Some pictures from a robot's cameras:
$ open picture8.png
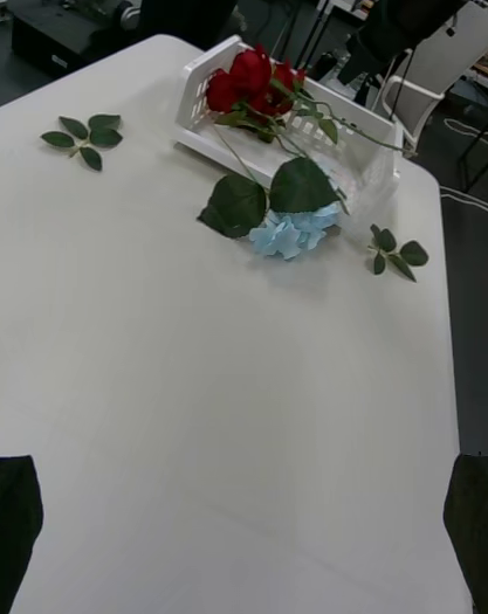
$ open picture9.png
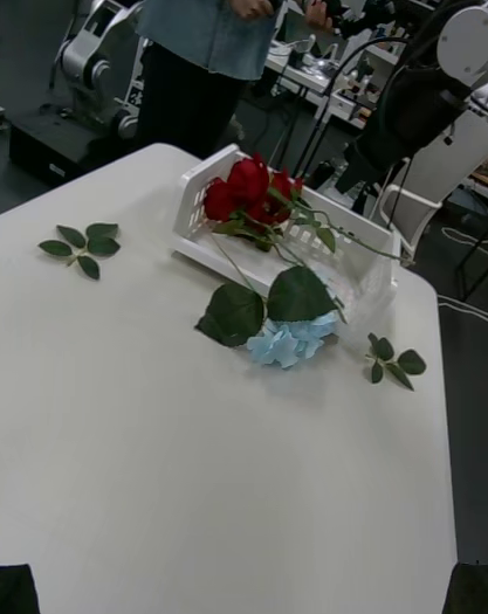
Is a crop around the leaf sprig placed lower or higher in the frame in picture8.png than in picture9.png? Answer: Higher.
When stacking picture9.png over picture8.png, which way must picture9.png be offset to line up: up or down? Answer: Up.
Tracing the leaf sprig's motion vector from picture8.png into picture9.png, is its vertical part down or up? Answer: Down.
